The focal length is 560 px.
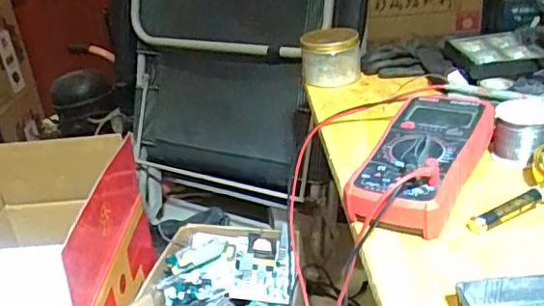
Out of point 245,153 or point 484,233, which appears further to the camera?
point 245,153

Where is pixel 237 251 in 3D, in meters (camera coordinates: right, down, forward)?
(-0.064, 0.184, 1.057)

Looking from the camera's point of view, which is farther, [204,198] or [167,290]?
[204,198]

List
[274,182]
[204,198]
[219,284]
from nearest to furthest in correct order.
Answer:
[219,284] < [274,182] < [204,198]

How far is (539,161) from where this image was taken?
0.514 m

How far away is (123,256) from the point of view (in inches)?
39.64

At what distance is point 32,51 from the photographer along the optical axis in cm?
158.6

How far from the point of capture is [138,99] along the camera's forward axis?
1.269 meters

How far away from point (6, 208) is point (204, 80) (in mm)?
470

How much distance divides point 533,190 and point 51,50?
138.2 centimetres

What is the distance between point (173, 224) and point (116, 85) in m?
0.372

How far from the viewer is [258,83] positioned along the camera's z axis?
1.135 m

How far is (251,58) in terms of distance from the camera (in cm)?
111.5

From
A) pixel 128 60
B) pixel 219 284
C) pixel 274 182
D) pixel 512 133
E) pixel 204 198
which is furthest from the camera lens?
pixel 204 198

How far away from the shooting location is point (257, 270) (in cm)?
99.1

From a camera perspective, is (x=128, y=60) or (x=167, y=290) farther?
(x=128, y=60)

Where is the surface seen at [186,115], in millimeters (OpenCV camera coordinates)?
(-189, -83, 1244)

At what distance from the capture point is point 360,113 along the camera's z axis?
26.58 inches

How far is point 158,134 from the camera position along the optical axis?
1.284 metres

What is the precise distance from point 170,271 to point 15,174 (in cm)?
35.3

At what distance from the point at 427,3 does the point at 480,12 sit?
6.42 inches

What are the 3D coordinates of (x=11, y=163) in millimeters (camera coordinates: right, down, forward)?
(-490, 20, 1057)

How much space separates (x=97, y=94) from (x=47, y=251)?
0.686 m
